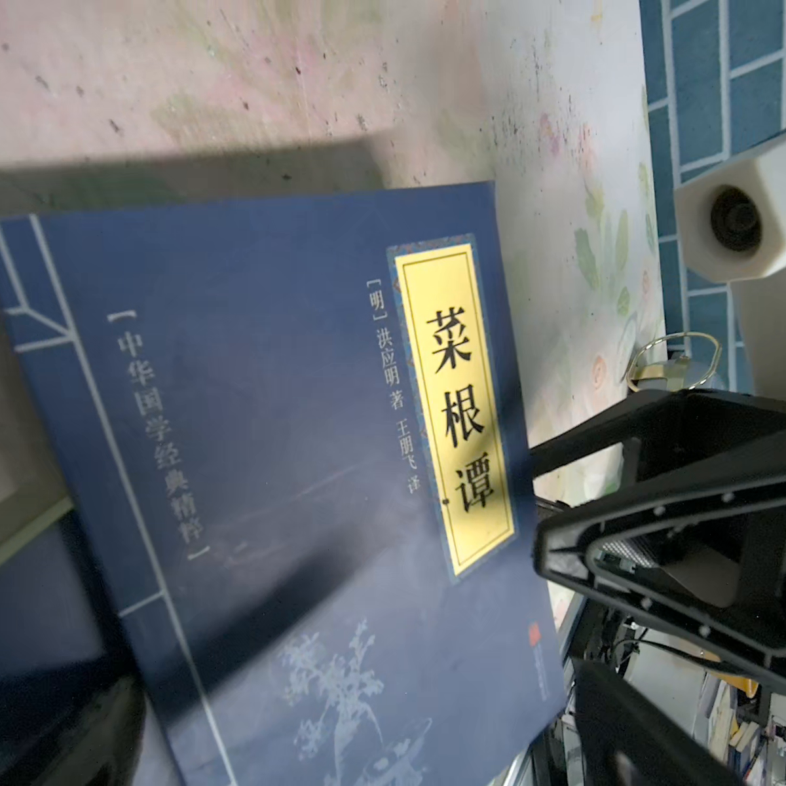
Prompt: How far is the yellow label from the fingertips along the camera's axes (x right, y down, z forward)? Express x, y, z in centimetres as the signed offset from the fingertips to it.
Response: [2.3, -9.2, 3.1]

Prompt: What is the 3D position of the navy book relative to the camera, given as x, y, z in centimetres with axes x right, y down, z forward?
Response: [-2.0, -1.6, 9.8]

